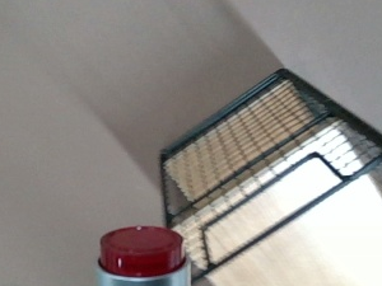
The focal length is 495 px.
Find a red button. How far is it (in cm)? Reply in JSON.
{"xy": [142, 253], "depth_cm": 13.2}
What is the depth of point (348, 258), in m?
0.399
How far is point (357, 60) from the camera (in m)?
0.496
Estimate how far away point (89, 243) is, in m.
0.565
